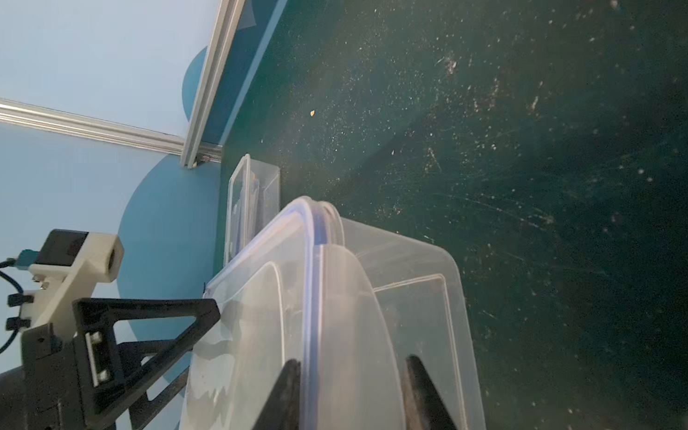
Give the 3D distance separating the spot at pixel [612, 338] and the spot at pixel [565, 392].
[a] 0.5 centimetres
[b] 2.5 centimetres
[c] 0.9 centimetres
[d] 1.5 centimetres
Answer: b
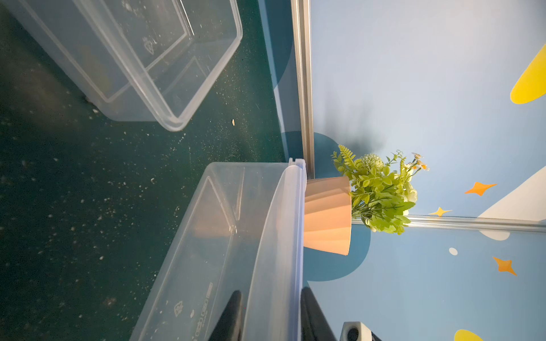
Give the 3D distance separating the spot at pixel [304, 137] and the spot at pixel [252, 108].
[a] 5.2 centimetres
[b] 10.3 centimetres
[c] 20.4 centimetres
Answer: c
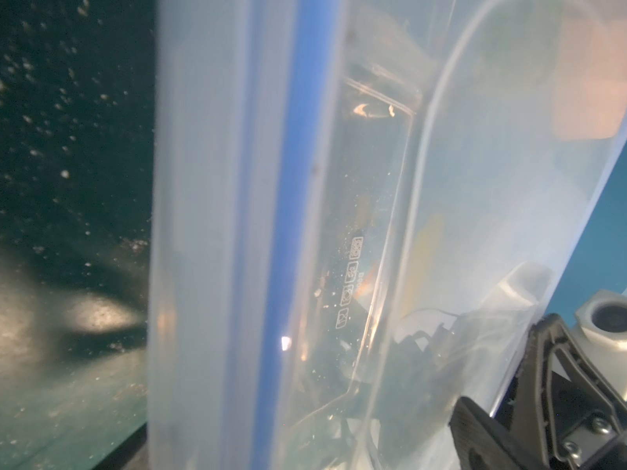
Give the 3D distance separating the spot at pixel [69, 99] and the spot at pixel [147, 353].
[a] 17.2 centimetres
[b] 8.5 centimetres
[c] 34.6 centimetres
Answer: b
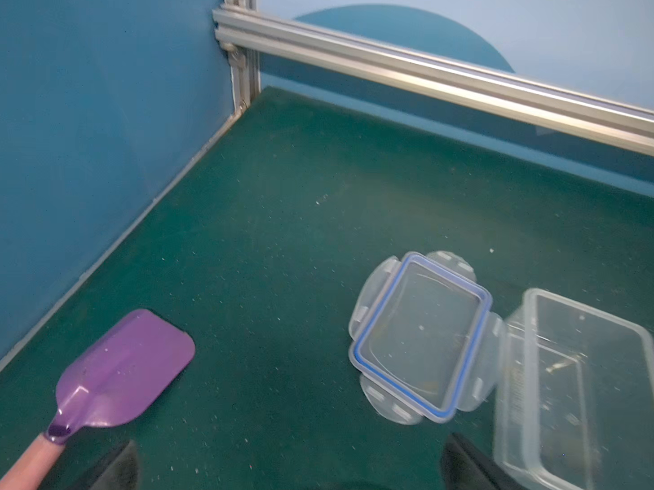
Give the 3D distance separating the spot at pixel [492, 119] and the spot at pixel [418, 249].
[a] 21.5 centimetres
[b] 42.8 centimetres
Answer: a
